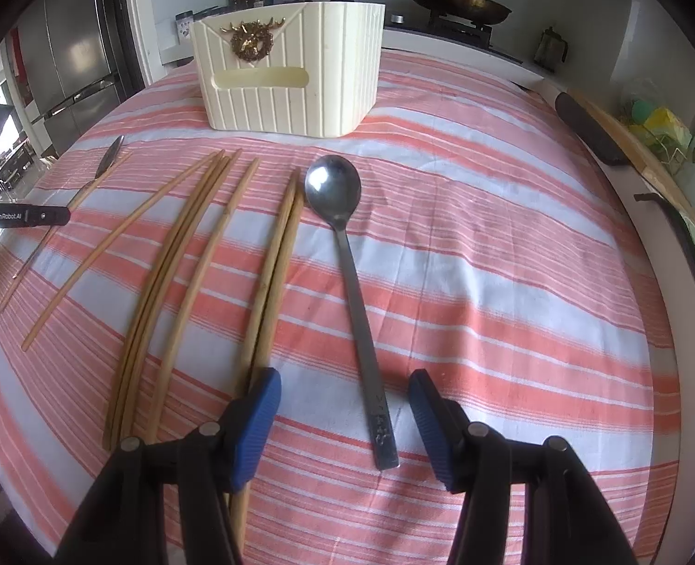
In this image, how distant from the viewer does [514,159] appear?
0.228 m

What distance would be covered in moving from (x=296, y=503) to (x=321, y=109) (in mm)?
251

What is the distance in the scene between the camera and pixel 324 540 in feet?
0.259

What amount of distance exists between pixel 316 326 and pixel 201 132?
244mm

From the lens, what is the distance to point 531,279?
15.1cm

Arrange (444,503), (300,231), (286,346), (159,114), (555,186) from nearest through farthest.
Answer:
(444,503) → (286,346) → (300,231) → (555,186) → (159,114)

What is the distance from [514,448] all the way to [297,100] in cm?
25.0

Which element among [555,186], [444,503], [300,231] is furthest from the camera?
[555,186]

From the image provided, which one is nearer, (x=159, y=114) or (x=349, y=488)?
(x=349, y=488)

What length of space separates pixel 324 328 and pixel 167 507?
117 mm

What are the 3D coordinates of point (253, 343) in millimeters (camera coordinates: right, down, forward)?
(-43, 28, 124)

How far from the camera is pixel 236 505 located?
8.3 centimetres

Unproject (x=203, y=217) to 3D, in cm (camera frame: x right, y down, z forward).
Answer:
(-9.4, -4.3, 16.7)

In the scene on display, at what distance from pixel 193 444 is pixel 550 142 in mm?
446

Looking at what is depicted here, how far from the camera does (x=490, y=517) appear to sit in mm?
37

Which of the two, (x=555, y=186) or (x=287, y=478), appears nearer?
(x=287, y=478)

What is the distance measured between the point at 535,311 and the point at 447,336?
0.207 ft

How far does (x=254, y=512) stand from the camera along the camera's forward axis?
84 millimetres

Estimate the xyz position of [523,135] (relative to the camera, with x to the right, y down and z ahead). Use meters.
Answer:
(0.214, -0.182, 0.266)

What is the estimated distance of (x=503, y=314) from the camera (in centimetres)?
13.8

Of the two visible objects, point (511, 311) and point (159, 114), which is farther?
point (159, 114)

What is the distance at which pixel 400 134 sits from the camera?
0.228 metres

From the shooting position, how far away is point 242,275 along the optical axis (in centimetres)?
14.5
